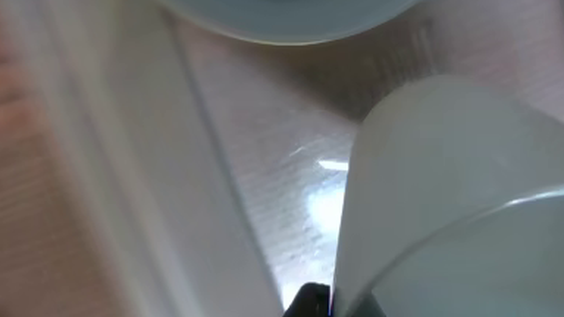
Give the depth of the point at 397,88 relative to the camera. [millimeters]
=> approx. 198 mm
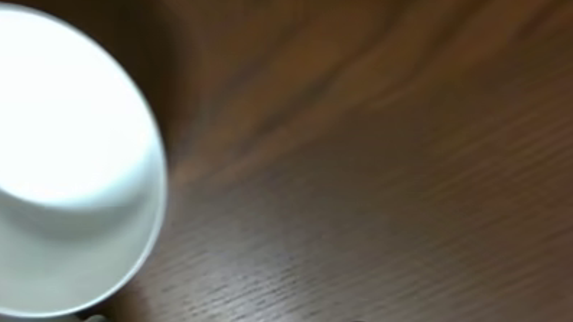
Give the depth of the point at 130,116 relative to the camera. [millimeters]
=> approx. 201 mm
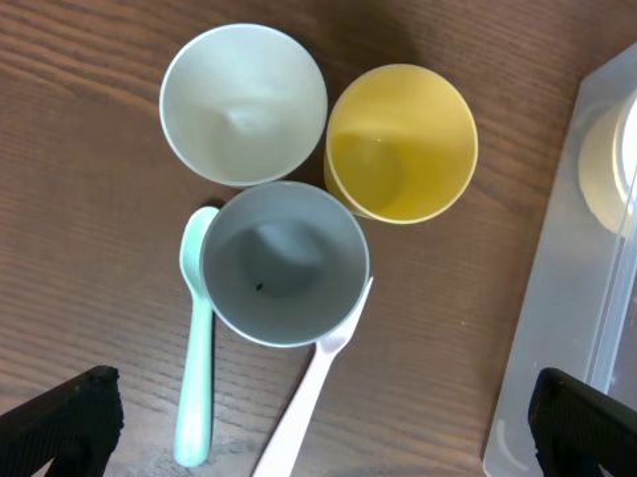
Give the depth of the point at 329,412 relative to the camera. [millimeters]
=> approx. 281 mm
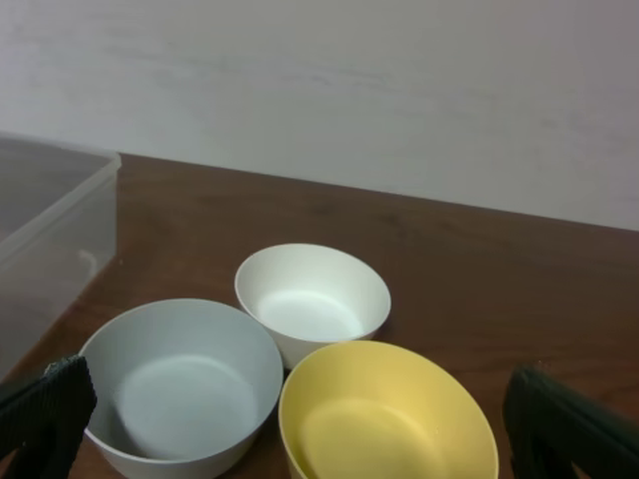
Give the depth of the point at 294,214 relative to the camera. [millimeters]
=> approx. 528 mm
